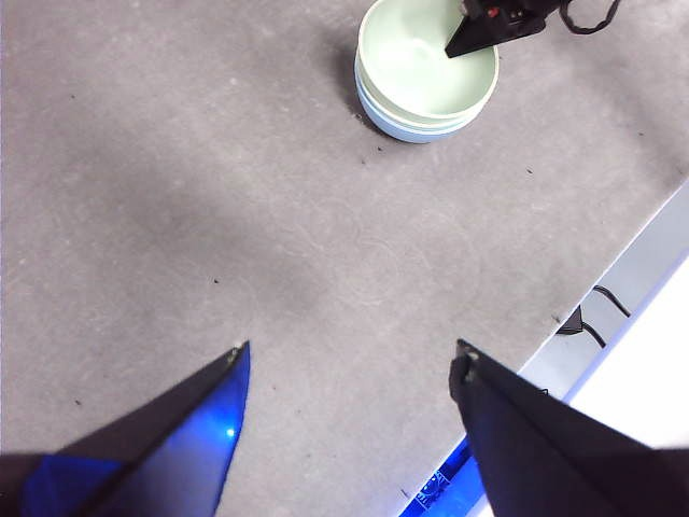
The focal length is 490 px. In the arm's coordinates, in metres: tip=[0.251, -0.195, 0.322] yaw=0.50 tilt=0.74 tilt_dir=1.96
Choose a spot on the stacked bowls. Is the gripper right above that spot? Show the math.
Stacked bowls: pixel (416, 74)
Going straight down, the gripper lands at: (317, 422)
Offset right in the picture ~ 0.094 m
Offset up in the picture ~ 0.343 m
Picture right, in the arm's axes = (cos(yaw), sin(yaw)) = (cos(0.50), sin(0.50)) = (0.878, 0.479)
Picture up, in the arm's axes = (-sin(yaw), cos(yaw)) = (-0.479, 0.878)
Move = offset right * picture right + offset up * picture up = 0.094 * (0.878, 0.479) + 0.343 * (-0.479, 0.878) = (-0.082, 0.346) m
Target = tip + move = (0.251, -0.195) + (-0.082, 0.346) = (0.169, 0.151) m
Length of the move = sqrt((-0.082)**2 + 0.346**2) = 0.356 m
Lined up (within 0.02 m)? 0.356 >= 0.02, so no
